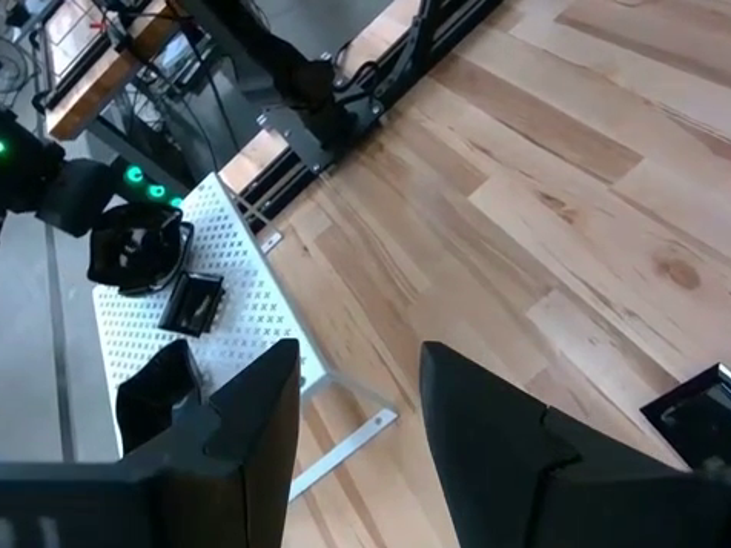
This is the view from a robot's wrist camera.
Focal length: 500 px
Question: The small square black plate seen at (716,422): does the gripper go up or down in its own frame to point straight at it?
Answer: down

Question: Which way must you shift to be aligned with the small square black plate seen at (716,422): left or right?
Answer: right

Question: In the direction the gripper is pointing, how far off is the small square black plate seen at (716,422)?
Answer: 188 millimeters

